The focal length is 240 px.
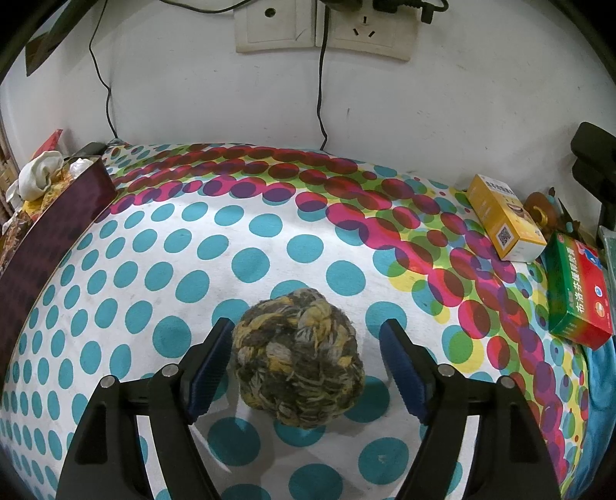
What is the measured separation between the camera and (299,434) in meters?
0.087

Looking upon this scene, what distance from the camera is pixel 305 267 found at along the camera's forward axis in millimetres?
146

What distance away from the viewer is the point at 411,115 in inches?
7.00

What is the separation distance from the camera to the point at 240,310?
127mm

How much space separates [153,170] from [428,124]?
31.3 cm

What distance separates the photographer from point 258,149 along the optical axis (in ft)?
0.810

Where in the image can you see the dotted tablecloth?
[231, 231]

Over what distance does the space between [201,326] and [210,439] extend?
63 mm

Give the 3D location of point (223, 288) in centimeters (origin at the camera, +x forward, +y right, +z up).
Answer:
(13.6, -5.1, -1.7)

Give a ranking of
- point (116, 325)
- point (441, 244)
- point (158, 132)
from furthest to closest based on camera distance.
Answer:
1. point (158, 132)
2. point (441, 244)
3. point (116, 325)

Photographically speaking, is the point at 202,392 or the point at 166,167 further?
the point at 166,167

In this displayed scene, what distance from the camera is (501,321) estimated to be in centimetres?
11.8

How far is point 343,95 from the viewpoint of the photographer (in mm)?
185

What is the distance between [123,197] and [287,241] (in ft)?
0.690

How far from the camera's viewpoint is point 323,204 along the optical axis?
0.183 meters

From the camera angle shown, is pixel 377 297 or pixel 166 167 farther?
pixel 166 167

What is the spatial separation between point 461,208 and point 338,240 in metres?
0.134

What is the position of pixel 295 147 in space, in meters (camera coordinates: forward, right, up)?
(0.248, -0.013, 0.128)
